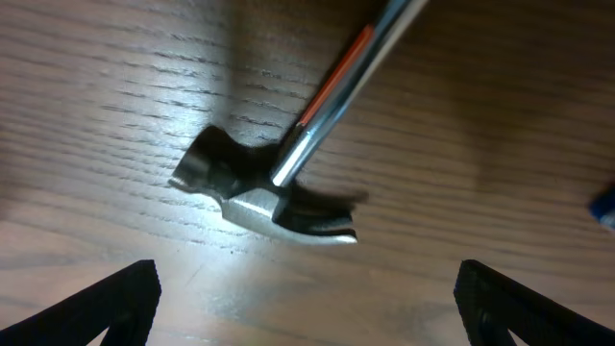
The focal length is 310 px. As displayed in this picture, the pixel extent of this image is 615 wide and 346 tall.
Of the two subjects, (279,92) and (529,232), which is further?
(529,232)

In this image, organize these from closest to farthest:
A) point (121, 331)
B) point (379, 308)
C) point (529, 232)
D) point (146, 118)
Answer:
point (121, 331), point (146, 118), point (529, 232), point (379, 308)

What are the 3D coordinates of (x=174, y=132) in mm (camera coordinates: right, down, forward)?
(-46, -14, 109)

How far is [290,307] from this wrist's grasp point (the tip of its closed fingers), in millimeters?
75

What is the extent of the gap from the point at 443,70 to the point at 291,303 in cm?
12.7

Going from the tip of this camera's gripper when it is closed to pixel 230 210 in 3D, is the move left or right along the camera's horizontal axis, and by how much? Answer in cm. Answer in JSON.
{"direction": "left", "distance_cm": 2.6}

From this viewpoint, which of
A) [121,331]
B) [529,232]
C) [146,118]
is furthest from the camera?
[529,232]

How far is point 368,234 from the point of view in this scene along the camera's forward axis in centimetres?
13.2

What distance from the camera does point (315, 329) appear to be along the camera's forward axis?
171 mm

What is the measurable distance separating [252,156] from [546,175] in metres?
0.108

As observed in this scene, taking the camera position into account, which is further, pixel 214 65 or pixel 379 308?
pixel 379 308

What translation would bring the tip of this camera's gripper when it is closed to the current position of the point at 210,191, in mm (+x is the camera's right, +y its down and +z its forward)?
(-32, -28, 11)

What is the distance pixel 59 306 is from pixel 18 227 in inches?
4.06

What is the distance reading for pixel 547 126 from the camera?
0.103 metres

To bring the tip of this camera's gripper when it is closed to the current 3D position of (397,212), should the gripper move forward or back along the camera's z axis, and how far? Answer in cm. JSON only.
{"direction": "forward", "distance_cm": 3.1}

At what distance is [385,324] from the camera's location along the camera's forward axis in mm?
167

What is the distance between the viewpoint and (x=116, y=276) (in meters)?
0.079

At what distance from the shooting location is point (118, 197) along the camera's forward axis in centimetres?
12.5

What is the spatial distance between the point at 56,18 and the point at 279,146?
0.076 m

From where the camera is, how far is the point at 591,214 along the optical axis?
12.3cm

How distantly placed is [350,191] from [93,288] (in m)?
0.085

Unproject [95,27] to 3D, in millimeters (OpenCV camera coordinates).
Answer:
(-62, -42, 91)

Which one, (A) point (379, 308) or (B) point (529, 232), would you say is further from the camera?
(A) point (379, 308)

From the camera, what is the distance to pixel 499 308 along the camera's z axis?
0.075m

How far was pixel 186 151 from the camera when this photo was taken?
0.110 m

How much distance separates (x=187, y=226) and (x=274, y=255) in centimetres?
4.0

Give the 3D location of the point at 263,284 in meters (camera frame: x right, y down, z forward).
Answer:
(-0.020, 0.055, 0.152)
